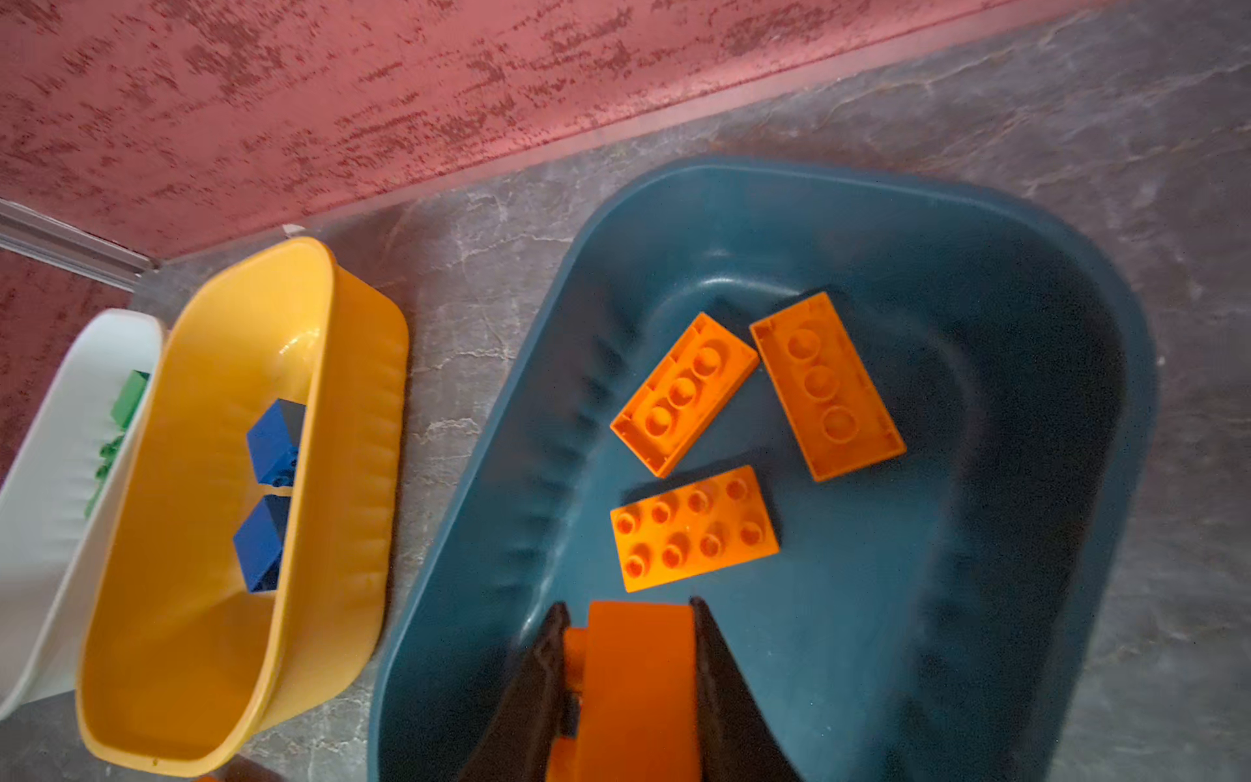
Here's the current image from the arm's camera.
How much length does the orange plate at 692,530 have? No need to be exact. approximately 62 mm
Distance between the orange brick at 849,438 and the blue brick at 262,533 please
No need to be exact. approximately 302 mm
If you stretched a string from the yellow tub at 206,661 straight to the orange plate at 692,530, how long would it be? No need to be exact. approximately 310 mm
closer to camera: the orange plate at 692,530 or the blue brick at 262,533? the orange plate
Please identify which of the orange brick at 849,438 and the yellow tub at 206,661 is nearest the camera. the orange brick
